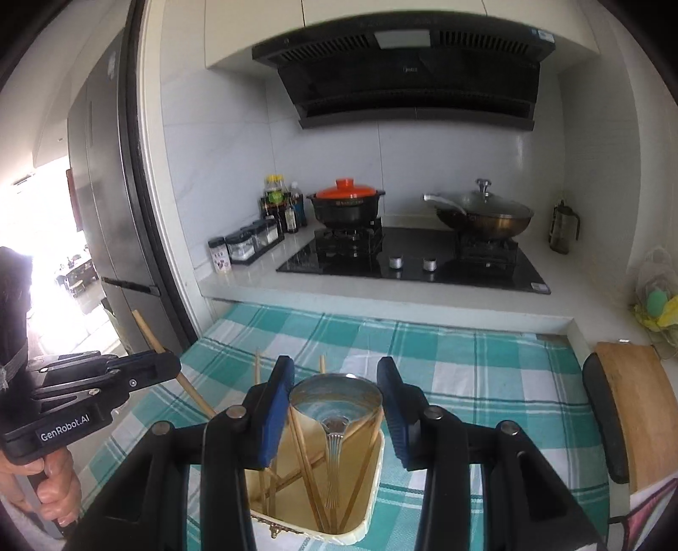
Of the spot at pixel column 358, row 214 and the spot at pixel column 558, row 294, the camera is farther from the spot at pixel column 358, row 214.
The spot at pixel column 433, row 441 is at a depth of 7.2 cm.
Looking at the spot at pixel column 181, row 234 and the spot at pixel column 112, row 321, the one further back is the spot at pixel column 112, row 321.
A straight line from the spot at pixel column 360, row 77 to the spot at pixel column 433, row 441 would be 94.9 cm long.
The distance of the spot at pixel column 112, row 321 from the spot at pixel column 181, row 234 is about 136.3 cm.
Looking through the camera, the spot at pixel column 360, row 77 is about 63.8 cm away.
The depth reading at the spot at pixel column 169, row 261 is 65.2 cm.
